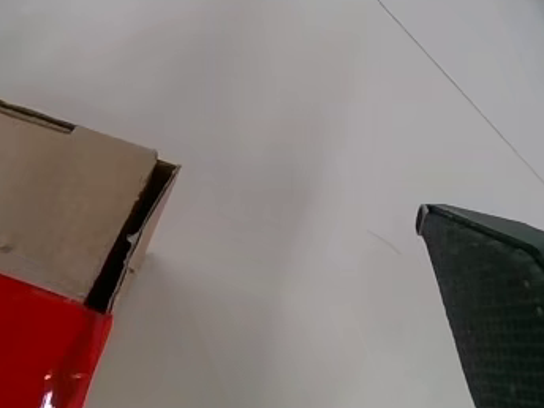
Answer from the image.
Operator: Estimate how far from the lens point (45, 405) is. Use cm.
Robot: 12.6 cm
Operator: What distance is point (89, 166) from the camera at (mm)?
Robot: 168 mm
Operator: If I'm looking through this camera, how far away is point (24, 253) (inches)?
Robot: 5.8 in
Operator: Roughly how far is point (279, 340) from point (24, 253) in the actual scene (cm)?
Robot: 9.7 cm
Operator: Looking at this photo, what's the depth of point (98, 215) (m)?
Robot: 0.160 m
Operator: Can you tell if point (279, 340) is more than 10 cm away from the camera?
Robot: yes
